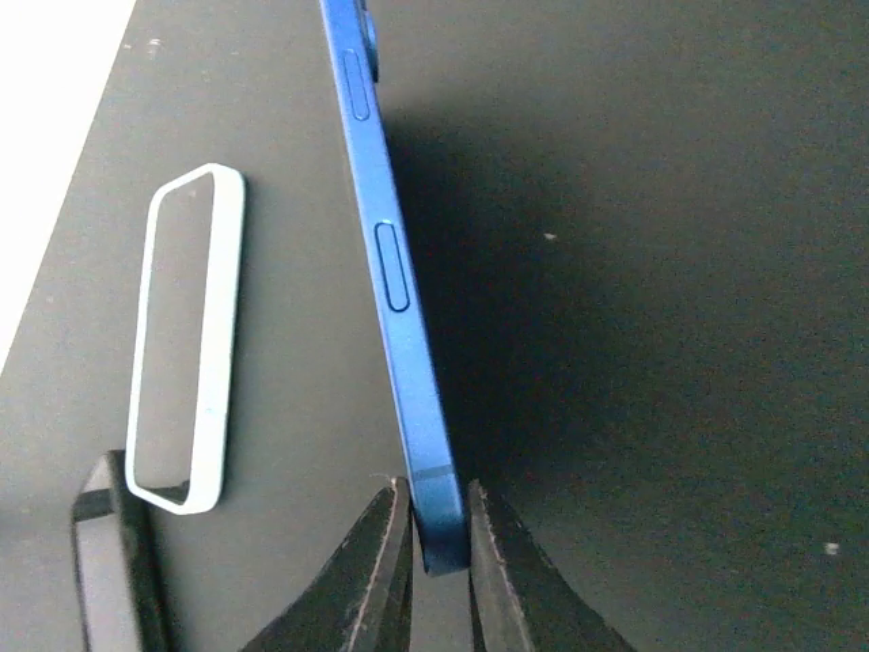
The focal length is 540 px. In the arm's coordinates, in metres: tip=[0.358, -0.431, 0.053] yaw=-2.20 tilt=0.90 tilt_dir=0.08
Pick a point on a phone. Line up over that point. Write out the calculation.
Phone: at (439, 505)
Spot straight below the gripper: (547, 495)
Error right in the image ≈ 0.011 m, ignoring height (the point only appears left of the landing spot because of the viewpoint)
Error up in the image ≈ 0.004 m
Image right, in the arm's axes = (cos(yaw), sin(yaw)) = (cos(-2.20), sin(-2.20)) = (-0.589, -0.808)
Image up, in the arm's axes = (-sin(yaw), cos(yaw)) = (0.808, -0.589)
Move = error right × image right + error up × image up = 0.011 × (-0.589, -0.808) + 0.004 × (0.808, -0.589) = (-0.003, -0.011) m
Target = tip + move = (0.358, -0.431) + (-0.003, -0.011) = (0.355, -0.442) m
Distance to move = √((-0.003)² + (-0.011)²) = 0.011 m
Already lined up (within 0.02 m)? 0.011 < 0.02, so yes
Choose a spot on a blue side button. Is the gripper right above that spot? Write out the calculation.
Blue side button: at (387, 243)
Spot straight below the gripper: (547, 495)
Error right in the image ≈ 0.004 m
Error up in the image ≈ 0.045 m
Image right, in the arm's axes = (cos(yaw), sin(yaw)) = (cos(-2.20), sin(-2.20)) = (-0.589, -0.808)
Image up, in the arm's axes = (-sin(yaw), cos(yaw)) = (0.808, -0.589)
Move = error right × image right + error up × image up = 0.004 × (-0.589, -0.808) + 0.045 × (0.808, -0.589) = (0.034, -0.030) m
Target = tip + move = (0.358, -0.431) + (0.034, -0.030) = (0.392, -0.461) m
Distance to move = √(0.034² + (-0.030)²) = 0.045 m
Lined up (within 0.02 m)? 0.045 ≥ 0.02, so no
